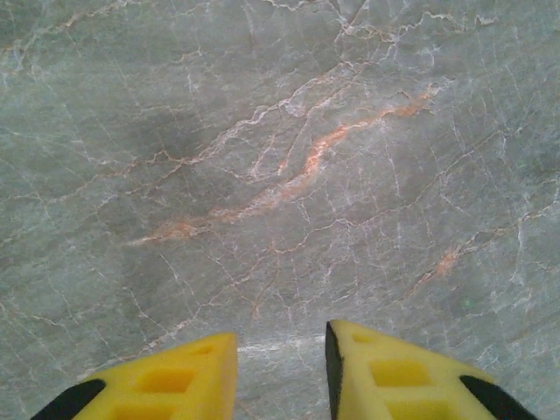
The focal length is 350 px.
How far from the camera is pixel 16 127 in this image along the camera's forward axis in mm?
136

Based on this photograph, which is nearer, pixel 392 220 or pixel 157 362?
pixel 157 362

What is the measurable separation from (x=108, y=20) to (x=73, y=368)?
156mm

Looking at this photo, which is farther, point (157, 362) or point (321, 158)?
point (321, 158)

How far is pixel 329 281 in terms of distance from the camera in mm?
193

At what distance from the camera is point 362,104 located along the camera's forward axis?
7.01 inches

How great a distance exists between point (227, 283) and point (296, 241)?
0.138 feet

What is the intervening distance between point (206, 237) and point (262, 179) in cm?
4.0

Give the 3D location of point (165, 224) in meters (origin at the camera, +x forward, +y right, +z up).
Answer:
(0.161, -0.051, -0.006)

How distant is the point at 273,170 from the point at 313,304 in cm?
8.0

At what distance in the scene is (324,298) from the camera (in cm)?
19.5

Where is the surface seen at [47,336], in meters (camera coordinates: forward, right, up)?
(0.155, -0.104, -0.057)

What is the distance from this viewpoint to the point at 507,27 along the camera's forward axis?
0.639 ft

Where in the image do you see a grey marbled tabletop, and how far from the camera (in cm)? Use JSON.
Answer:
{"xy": [280, 157], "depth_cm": 17.1}

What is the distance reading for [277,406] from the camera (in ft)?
0.656

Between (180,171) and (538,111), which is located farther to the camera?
(538,111)

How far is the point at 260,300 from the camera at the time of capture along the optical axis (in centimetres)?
18.3

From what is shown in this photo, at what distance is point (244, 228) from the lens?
0.567ft
